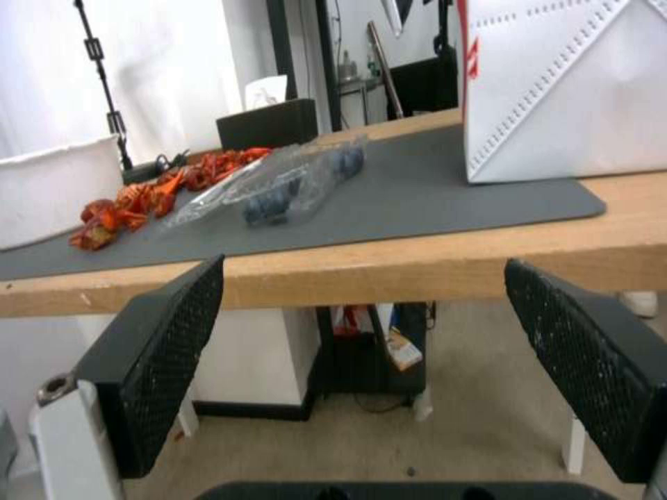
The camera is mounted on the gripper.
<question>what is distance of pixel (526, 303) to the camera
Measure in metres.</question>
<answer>Its depth is about 0.11 metres.</answer>
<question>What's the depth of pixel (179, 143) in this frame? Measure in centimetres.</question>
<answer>The depth is 100 centimetres.</answer>
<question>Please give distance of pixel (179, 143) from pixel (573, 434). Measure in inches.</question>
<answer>That's roughly 49 inches.</answer>
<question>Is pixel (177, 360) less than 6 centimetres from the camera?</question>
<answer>No</answer>
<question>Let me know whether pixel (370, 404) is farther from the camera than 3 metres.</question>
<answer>No</answer>
